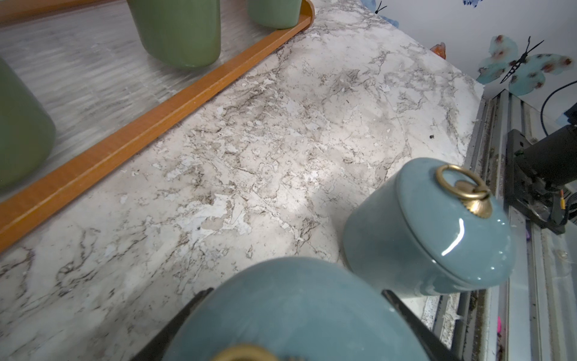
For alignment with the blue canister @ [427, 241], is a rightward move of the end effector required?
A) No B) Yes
B
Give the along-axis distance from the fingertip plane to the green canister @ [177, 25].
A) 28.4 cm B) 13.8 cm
B
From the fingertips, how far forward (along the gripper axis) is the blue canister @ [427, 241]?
1.5 cm
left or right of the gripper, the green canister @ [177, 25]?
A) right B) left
B
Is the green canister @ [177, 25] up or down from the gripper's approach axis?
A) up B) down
A
